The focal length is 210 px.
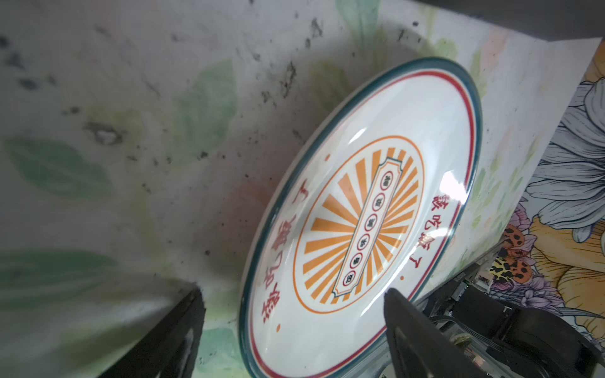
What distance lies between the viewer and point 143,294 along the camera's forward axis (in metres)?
0.082

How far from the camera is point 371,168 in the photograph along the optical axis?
119 millimetres

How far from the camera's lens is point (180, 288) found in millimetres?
90

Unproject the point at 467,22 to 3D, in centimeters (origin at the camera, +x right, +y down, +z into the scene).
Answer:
(11.2, -9.7, 13.8)

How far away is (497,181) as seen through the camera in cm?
31.3

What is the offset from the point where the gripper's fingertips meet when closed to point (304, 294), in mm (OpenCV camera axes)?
(6, 12, 32)

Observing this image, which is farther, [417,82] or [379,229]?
[379,229]

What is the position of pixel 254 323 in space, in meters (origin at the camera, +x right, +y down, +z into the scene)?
(-0.019, 0.063, 0.102)

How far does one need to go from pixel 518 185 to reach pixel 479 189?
9.06 inches

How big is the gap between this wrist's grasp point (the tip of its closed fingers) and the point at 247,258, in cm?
2.9

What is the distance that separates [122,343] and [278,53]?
12.1cm

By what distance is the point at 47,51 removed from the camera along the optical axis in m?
0.050

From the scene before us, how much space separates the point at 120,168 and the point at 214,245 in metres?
0.044

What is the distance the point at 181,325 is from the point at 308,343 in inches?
4.17

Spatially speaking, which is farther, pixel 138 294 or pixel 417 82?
pixel 417 82

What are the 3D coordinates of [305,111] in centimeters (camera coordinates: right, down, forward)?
(0.4, -2.9, 9.3)

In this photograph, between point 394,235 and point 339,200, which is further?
point 394,235

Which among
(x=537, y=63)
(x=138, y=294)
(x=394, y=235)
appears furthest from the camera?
(x=537, y=63)

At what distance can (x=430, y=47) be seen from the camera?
126mm

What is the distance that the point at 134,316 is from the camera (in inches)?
3.26

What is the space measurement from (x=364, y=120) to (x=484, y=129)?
20.1cm

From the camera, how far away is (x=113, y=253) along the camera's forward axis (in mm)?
72

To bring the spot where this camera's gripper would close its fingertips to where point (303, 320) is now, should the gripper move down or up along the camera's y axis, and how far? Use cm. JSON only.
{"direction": "down", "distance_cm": 3.2}

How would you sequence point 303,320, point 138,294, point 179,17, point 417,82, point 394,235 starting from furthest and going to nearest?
point 394,235 → point 303,320 → point 417,82 → point 138,294 → point 179,17

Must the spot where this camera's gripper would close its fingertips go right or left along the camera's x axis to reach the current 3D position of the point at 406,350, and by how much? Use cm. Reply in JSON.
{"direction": "right", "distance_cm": 4.4}

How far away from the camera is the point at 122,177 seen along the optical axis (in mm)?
66

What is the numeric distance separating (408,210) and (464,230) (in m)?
0.215
